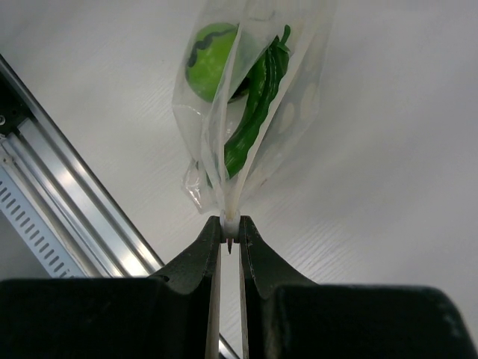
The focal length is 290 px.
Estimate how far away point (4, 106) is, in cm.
38.5
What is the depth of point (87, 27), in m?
0.387
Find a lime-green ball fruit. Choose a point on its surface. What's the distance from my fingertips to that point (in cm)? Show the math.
Where the fingertips would meet: at (231, 221), depth ~ 14.9 cm
Lime-green ball fruit: at (214, 39), depth ~ 29.2 cm
Forward = object depth - fingertip depth = 29.2 - 14.9 = 14.3 cm
Right of the fingertips ~ -2.1 cm
Down from the fingertips ~ -16.3 cm
Distance = sqrt(forward**2 + right**2 + down**2) = sqrt(14.3**2 + (-2.1)**2 + (-16.3)**2) = 21.8 cm
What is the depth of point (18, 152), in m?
0.395
